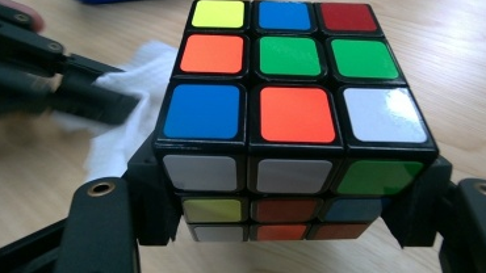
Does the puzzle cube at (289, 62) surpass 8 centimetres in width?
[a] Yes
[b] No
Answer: b
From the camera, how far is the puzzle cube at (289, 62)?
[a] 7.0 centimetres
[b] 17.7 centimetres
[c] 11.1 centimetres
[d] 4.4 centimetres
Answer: a
